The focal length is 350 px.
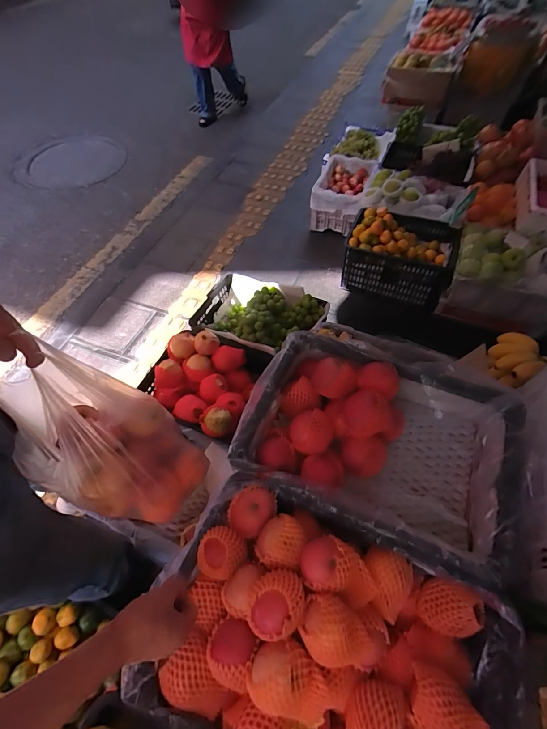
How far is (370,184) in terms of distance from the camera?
1802 millimetres

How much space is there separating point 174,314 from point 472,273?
137.4 centimetres

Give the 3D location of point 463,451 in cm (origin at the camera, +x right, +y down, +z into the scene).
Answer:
(40.6, 18.5, 73.8)

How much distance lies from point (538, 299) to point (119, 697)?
1.738m

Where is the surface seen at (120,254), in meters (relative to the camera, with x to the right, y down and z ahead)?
(-1.003, -0.722, 2.264)

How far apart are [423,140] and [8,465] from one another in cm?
247.3

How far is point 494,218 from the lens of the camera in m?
1.558

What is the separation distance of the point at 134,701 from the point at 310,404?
0.525 metres

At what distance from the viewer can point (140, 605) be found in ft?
1.352

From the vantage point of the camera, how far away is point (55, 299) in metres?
2.117

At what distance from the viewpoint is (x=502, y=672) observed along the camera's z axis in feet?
1.570

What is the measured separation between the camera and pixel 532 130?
5.793 feet

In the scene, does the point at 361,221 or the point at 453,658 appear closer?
the point at 453,658

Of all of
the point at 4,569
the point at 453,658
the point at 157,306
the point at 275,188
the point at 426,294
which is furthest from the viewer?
the point at 275,188

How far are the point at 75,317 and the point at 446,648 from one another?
2.127m

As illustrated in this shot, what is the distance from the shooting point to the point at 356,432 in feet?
2.210

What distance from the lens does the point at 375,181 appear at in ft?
5.874

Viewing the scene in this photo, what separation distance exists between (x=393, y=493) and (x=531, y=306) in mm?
1224

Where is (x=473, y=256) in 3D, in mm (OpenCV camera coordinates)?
(816, -439, 1413)

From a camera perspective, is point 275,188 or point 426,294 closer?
point 426,294

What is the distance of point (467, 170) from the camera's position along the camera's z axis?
181.2cm

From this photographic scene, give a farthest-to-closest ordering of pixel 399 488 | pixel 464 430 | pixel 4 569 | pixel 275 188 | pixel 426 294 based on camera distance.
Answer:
pixel 275 188, pixel 426 294, pixel 464 430, pixel 399 488, pixel 4 569

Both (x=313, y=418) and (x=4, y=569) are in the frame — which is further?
(x=313, y=418)
